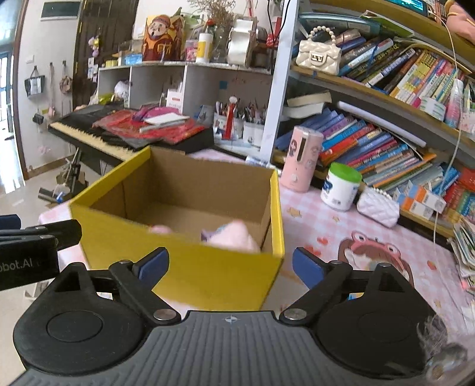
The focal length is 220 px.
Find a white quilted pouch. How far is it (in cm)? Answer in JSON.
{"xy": [375, 204], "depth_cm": 48.9}
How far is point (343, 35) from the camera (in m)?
0.46
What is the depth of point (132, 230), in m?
0.20
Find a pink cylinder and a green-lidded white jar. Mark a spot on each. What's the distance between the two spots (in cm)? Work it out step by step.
Pink cylinder: pixel (305, 142), depth: about 51.6 cm
Green-lidded white jar: pixel (342, 183), depth: about 49.6 cm
Gap in the image plane: about 13.3 cm
Depth gap = 51.6 - 49.6 = 2.0 cm
Total distance = sqrt(gap in the image plane^2 + depth gap^2) = sqrt(13.3^2 + 2.0^2) = 13.4 cm
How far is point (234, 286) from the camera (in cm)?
21.8
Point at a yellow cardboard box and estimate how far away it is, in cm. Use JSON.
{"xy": [162, 186], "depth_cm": 42.3}
